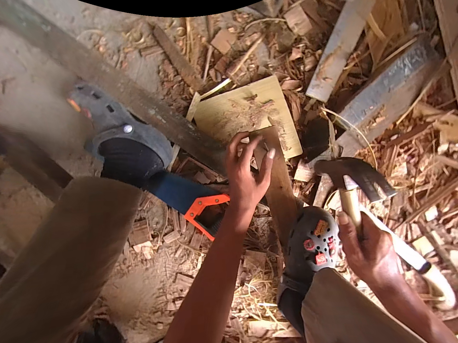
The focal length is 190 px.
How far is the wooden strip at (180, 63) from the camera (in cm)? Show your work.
Opposite edges: (151, 26), (201, 90)
True size ≈ 19.7 cm
Size in the image = √((201 − 151)² + (90 − 26)²) = 81 px
Distance = focal length × true size ÷ size in the image = 190 × 19.7 ÷ 81 = 46.2 cm
